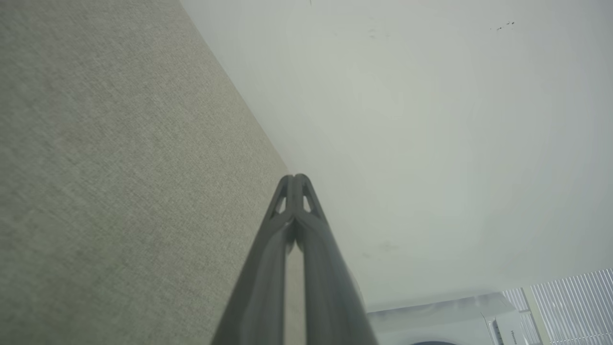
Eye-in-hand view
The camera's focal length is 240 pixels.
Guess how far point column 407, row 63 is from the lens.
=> approximately 51.9 cm
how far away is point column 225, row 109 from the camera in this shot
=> approximately 30.7 cm
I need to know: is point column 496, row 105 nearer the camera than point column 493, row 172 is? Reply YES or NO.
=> YES
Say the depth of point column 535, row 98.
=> approximately 55.2 cm
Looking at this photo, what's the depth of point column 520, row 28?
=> approximately 47.2 cm
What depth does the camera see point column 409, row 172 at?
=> approximately 67.9 cm
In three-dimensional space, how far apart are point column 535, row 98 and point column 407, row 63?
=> approximately 34.1 cm
